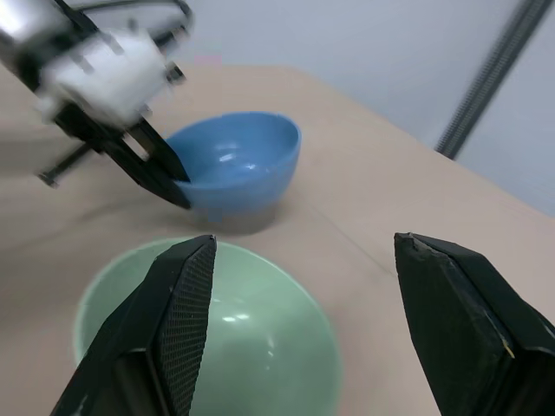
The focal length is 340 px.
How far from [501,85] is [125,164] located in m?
0.92

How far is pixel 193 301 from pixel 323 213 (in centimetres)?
32.6

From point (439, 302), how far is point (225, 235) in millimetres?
260

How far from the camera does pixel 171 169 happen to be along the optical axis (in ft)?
0.95

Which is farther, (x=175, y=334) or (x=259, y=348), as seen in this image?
(x=259, y=348)

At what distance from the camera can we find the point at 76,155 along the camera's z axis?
274 mm

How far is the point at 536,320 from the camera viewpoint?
0.06 metres

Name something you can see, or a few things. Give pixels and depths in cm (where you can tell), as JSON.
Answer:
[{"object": "blue bowl", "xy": [238, 165], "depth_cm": 37.1}, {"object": "green bowl", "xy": [218, 347]}]

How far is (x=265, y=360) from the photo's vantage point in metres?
0.23

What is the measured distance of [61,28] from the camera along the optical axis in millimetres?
208

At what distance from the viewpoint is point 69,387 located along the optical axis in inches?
2.23

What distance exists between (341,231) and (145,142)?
22.0 centimetres

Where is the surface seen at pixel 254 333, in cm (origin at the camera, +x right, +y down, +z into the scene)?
(-1.3, 8.9, 24.1)

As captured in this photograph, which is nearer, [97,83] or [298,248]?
[97,83]

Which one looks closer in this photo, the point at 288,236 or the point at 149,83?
the point at 149,83

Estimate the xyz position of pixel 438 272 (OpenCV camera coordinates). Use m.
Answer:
(0.036, 0.014, 0.073)

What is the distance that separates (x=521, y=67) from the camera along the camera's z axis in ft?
2.57

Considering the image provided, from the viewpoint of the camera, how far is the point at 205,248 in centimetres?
9.1
